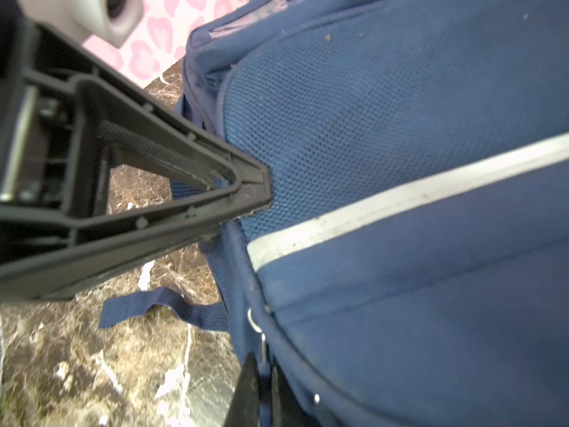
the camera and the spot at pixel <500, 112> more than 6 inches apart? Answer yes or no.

No

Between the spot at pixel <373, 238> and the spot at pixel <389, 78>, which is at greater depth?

spot at pixel <389, 78>

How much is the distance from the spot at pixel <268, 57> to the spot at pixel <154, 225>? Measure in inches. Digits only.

3.2

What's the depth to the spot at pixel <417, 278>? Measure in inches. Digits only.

2.9

